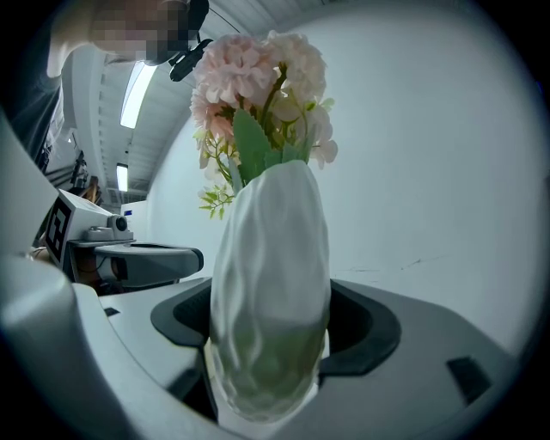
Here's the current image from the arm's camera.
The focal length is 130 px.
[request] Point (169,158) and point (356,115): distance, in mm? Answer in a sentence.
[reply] Between point (169,158) and point (356,115), the distance is 1651 mm.
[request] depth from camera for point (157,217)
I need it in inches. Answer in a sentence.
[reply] Point (157,217) sits 47.8 in from the camera.
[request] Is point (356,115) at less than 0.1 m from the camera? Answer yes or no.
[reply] No.
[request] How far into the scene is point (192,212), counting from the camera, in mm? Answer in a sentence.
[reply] The distance between the lens and point (192,212) is 637 mm.
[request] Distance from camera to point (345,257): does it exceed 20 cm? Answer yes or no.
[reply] Yes.
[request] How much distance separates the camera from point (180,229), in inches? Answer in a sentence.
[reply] Along the camera's viewing axis, point (180,229) is 29.4 in out.
